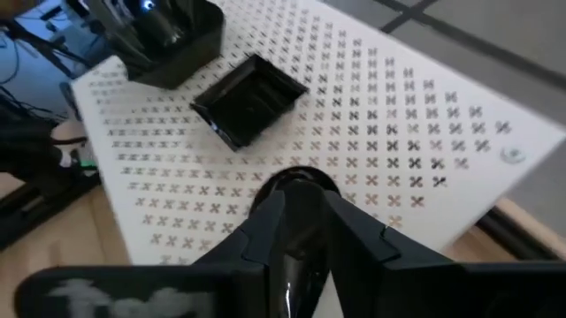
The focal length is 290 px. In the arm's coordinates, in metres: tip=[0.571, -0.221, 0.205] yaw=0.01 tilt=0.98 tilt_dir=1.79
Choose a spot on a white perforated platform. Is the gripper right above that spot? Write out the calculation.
White perforated platform: pixel (424, 132)
Where the gripper would land: (320, 227)
Offset right in the image ≈ 0.061 m
Offset up in the image ≈ 0.057 m
Image right, in the arm's axes = (cos(yaw), sin(yaw)) = (cos(0.01), sin(0.01)) = (1.000, 0.010)
Image up, in the arm's axes = (-sin(yaw), cos(yaw)) = (-0.010, 1.000)
Move = offset right × image right + offset up × image up = 0.061 × (1.000, 0.010) + 0.057 × (-0.010, 1.000) = (0.060, 0.058) m
New position = tip + move = (0.571, -0.221) + (0.060, 0.058) = (0.631, -0.163) m
Length of the move = √(0.060² + 0.058²) = 0.083 m
Lined up (within 0.02 m)? 0.083 ≥ 0.02, so no
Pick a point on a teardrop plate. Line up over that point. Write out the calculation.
Teardrop plate: pixel (296, 189)
Where the gripper would land: (320, 227)
Offset right in the image ≈ -0.012 m
Offset up in the image ≈ 0.023 m
Image right, in the arm's axes = (cos(yaw), sin(yaw)) = (cos(0.01), sin(0.01)) = (1.000, 0.010)
Image up, in the arm's axes = (-sin(yaw), cos(yaw)) = (-0.010, 1.000)
Move = offset right × image right + offset up × image up = -0.012 × (1.000, 0.010) + 0.023 × (-0.010, 1.000) = (-0.012, 0.023) m
New position = tip + move = (0.571, -0.221) + (-0.012, 0.023) = (0.559, -0.198) m
Length of the move = √((-0.012)² + 0.023²) = 0.026 m
Already lined up (within 0.02 m)? 0.026 ≥ 0.02, so no
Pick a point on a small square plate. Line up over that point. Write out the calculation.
Small square plate: pixel (249, 99)
Where the gripper would land: (320, 227)
Offset right in the image ≈ -0.043 m
Offset up in the image ≈ 0.098 m
Image right, in the arm's axes = (cos(yaw), sin(yaw)) = (cos(0.01), sin(0.01)) = (1.000, 0.010)
Image up, in the arm's axes = (-sin(yaw), cos(yaw)) = (-0.010, 1.000)
Move = offset right × image right + offset up × image up = -0.043 × (1.000, 0.010) + 0.098 × (-0.010, 1.000) = (-0.044, 0.098) m
New position = tip + move = (0.571, -0.221) + (-0.044, 0.098) = (0.527, -0.123) m
Length of the move = √((-0.044)² + 0.098²) = 0.107 m
Already lined up (within 0.02 m)? 0.107 ≥ 0.02, so no
